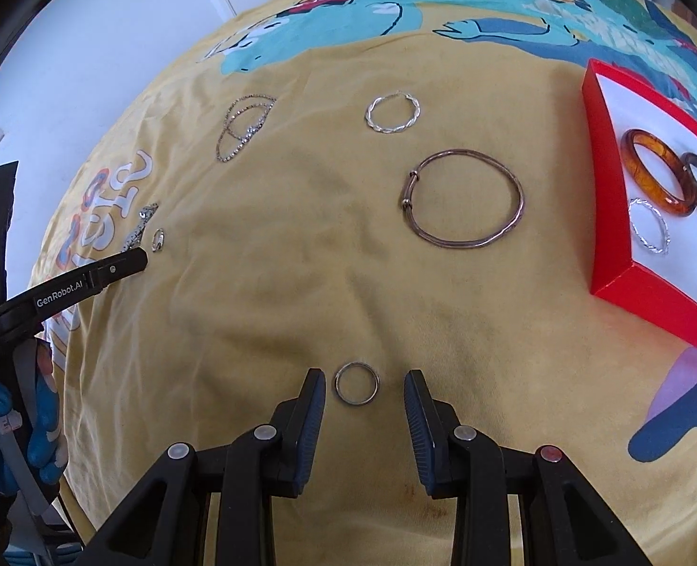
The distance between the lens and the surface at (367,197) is 6.4 in.
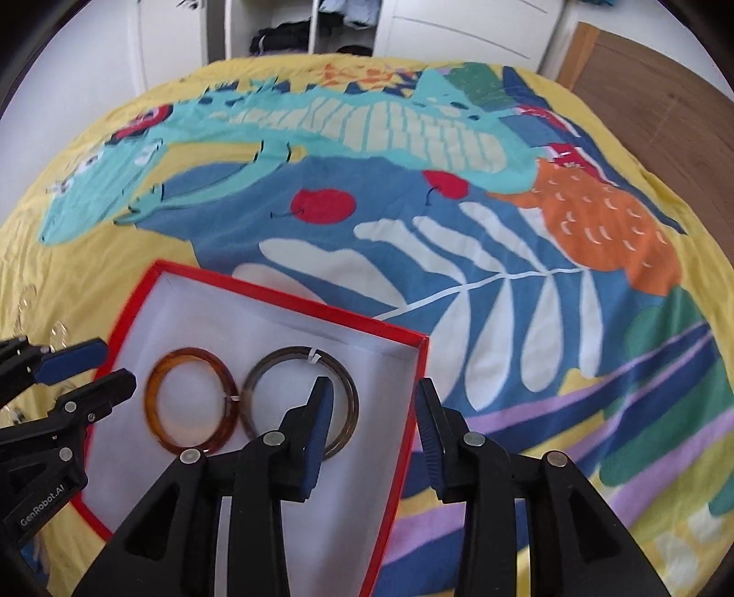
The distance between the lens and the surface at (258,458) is 2.6 in.
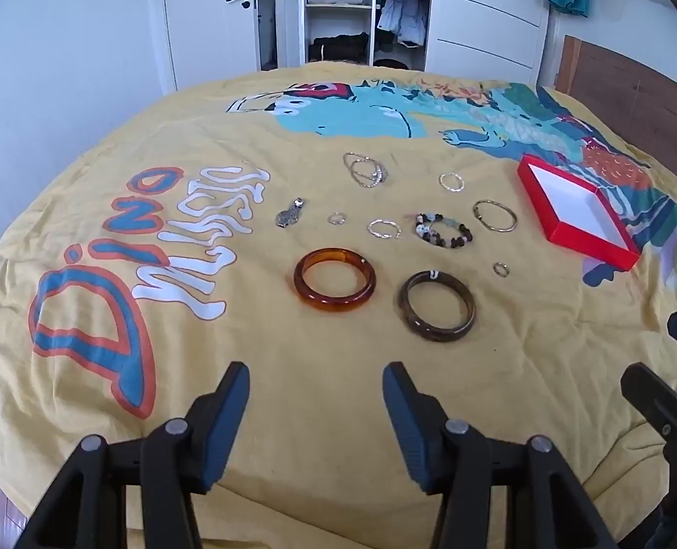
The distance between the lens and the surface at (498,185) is 17.5 in.
